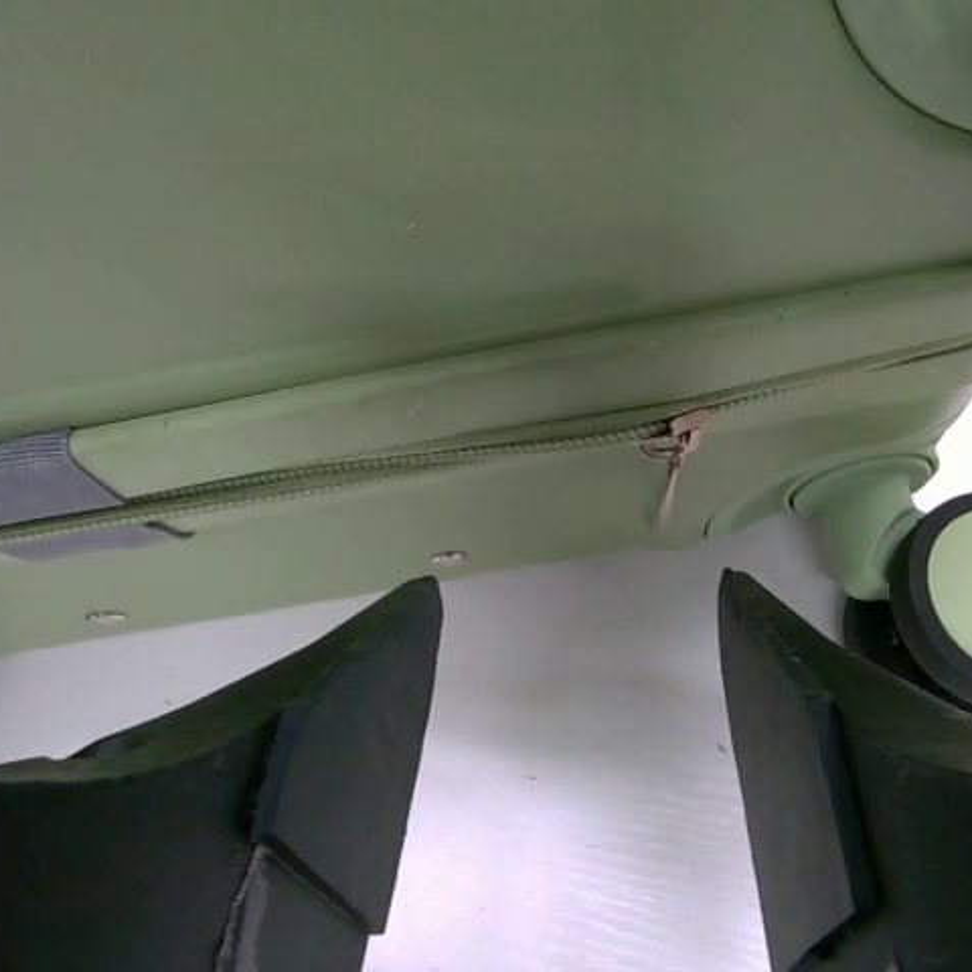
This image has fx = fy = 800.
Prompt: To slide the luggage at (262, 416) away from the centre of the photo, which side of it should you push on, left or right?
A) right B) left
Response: A)

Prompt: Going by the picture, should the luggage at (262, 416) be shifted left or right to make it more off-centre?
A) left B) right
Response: A)

